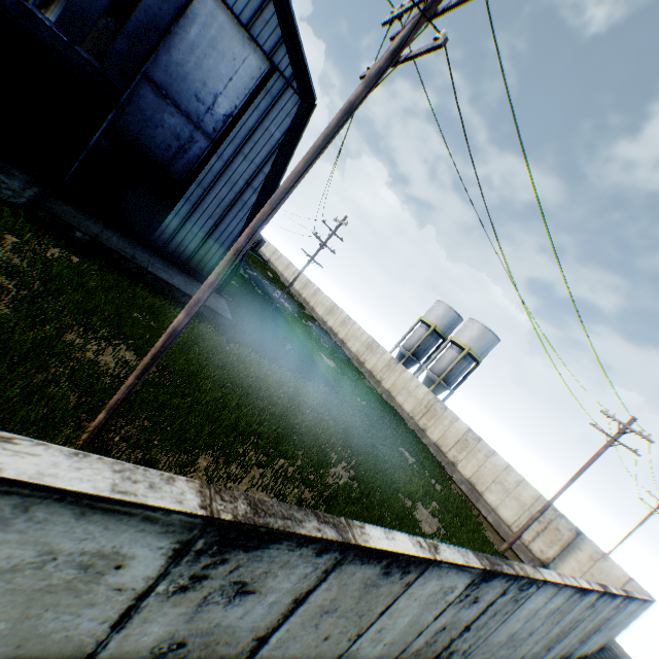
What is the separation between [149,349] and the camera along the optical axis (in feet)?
32.8

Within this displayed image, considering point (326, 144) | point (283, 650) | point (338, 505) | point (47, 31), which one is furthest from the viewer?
point (47, 31)

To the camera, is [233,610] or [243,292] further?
[243,292]

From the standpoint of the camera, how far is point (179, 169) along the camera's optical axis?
51.6ft

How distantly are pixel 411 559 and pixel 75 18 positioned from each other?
64.0 feet

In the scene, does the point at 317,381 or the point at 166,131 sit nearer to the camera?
the point at 166,131

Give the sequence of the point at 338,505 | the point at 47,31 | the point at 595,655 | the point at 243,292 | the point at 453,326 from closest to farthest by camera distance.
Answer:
the point at 338,505, the point at 47,31, the point at 595,655, the point at 243,292, the point at 453,326

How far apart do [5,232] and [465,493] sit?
27677mm

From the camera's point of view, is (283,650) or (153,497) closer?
(153,497)

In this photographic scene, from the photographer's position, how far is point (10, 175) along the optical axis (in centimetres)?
1234

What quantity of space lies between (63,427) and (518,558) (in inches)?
963

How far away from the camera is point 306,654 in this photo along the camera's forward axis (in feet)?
9.71

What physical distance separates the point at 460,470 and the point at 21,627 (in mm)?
26901

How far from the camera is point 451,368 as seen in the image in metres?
36.0

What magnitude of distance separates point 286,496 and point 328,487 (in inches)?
83.4

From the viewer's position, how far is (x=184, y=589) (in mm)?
1914

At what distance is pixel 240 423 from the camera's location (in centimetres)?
973

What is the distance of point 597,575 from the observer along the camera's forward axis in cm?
1723

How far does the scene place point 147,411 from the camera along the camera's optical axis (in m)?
7.44

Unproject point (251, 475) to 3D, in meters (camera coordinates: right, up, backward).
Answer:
(-2.06, -3.86, -8.72)

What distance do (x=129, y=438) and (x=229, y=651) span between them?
543 centimetres

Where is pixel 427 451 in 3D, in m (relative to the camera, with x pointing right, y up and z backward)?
(7.69, -9.54, -25.77)

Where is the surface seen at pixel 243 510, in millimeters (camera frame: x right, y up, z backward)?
(-503, -1057, -1928)
